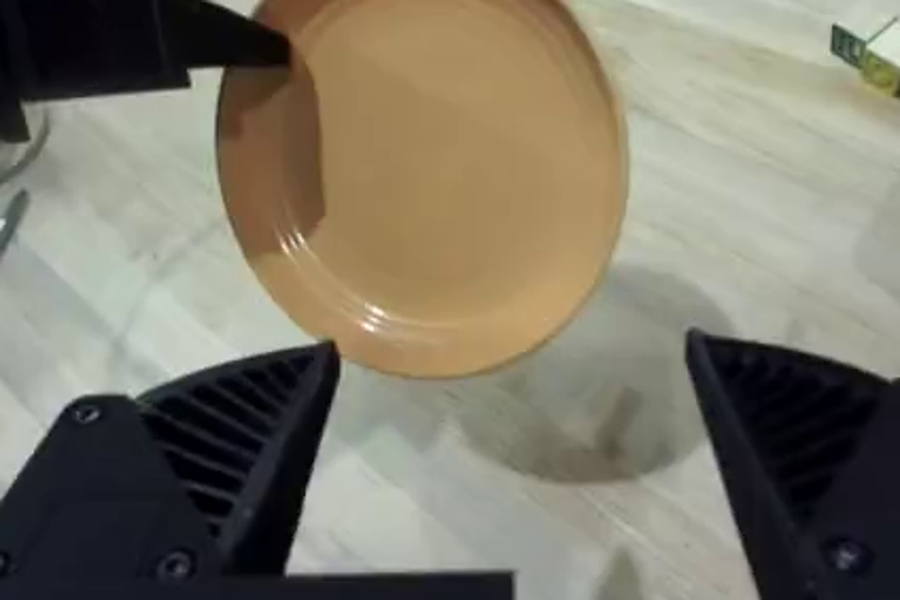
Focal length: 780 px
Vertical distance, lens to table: 466mm
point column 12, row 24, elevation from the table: 338mm
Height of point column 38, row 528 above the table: 383mm
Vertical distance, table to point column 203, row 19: 304mm
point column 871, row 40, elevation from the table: 29mm
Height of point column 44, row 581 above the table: 387mm
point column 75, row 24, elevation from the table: 329mm
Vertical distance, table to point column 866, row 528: 357mm
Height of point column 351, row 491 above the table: 0mm
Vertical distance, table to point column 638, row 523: 0mm
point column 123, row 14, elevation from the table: 325mm
